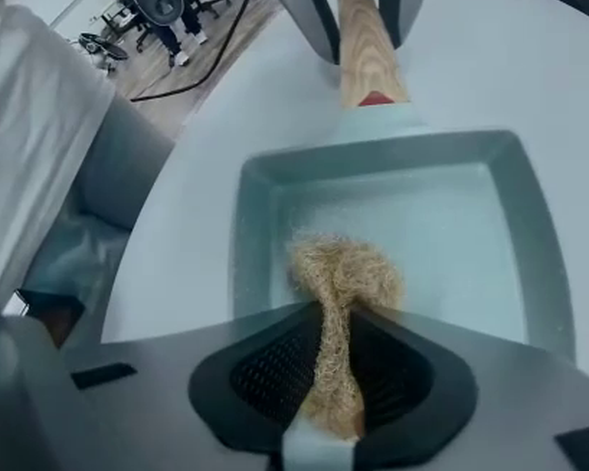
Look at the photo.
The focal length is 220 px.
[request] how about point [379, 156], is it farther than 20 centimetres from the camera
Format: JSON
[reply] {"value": false}
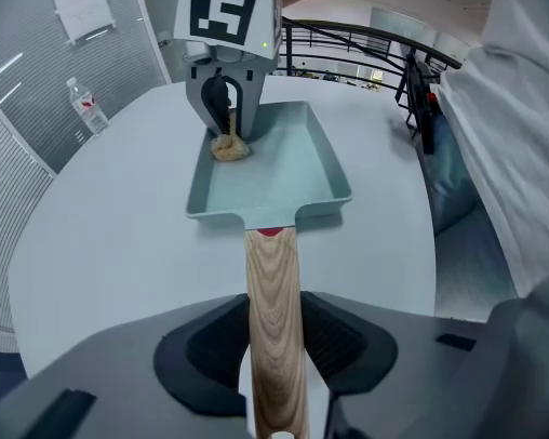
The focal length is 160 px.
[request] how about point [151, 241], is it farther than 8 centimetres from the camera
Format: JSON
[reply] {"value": true}
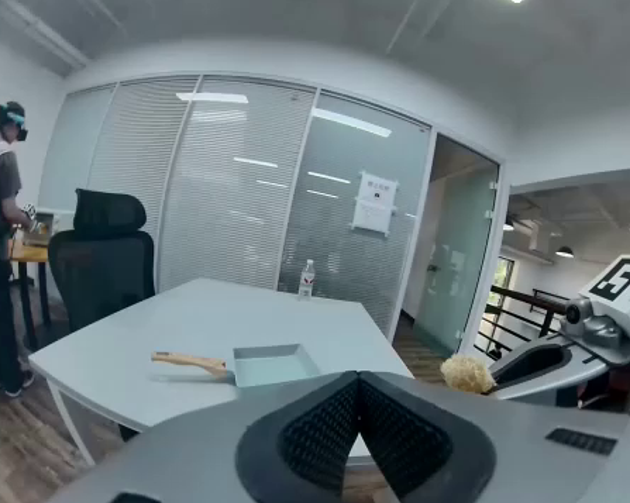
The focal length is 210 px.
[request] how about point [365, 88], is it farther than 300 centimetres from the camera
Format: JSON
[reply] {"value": false}
